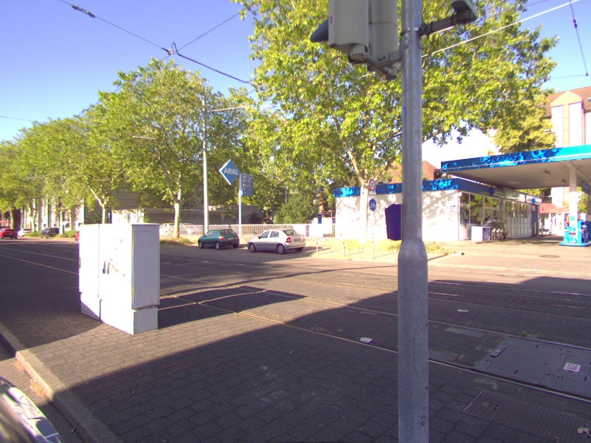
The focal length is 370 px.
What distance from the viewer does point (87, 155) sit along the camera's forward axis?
43449mm

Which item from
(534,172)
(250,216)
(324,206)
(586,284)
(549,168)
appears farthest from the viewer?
(324,206)

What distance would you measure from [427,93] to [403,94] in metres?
0.14

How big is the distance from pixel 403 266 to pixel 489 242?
11.7 metres

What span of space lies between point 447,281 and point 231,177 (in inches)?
966

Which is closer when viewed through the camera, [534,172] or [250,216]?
[534,172]

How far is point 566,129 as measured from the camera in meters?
47.6

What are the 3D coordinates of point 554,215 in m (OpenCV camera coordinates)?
(35.34, -0.80, 48.61)

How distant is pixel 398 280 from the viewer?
29.8 ft

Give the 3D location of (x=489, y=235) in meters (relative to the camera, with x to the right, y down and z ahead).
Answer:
(12.80, 0.89, 23.60)

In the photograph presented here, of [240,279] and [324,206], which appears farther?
[324,206]

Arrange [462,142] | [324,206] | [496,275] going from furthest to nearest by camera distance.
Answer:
[324,206], [462,142], [496,275]

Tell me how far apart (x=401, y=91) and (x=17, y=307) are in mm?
7709

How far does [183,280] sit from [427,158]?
346 inches

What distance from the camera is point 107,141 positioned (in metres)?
28.5

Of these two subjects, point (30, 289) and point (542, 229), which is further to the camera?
point (542, 229)

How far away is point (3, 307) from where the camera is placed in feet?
22.4

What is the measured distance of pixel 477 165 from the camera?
69.7 feet

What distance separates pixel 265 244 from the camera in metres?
22.2

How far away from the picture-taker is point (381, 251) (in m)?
19.8

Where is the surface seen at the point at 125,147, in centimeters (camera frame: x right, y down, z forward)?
(-1415, -596, 3145)

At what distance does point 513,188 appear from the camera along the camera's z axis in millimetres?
32578

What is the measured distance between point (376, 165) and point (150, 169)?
22.7 m
